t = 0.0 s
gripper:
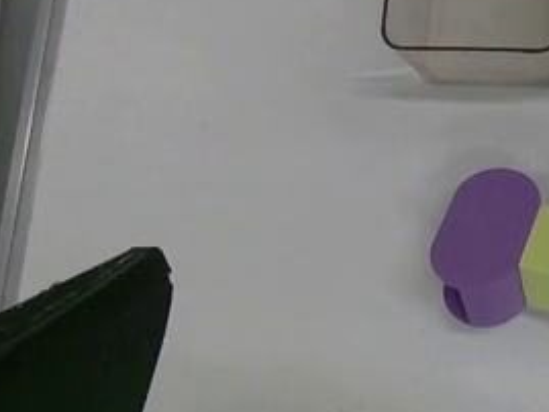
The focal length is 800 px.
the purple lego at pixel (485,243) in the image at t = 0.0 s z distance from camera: 32.2 cm
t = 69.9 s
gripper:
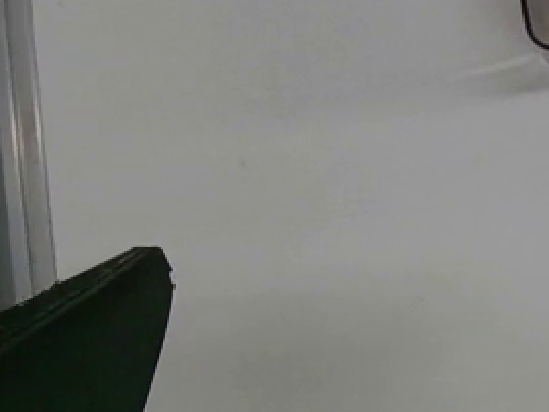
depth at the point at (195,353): 37.9 cm
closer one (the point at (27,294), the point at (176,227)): the point at (176,227)
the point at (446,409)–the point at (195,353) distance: 11.8 cm
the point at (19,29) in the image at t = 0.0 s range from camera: 58.5 cm
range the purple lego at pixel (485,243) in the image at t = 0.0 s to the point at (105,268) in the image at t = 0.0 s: 21.4 cm
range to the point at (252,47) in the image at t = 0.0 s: 43.6 cm
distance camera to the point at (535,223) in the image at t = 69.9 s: 31.2 cm
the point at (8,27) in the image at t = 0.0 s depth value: 58.9 cm
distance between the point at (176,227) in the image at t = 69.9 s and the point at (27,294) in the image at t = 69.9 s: 12.8 cm
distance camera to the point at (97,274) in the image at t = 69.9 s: 13.7 cm
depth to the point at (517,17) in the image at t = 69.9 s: 31.1 cm
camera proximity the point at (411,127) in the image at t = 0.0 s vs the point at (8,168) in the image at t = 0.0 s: the point at (411,127) in the image at t = 0.0 s
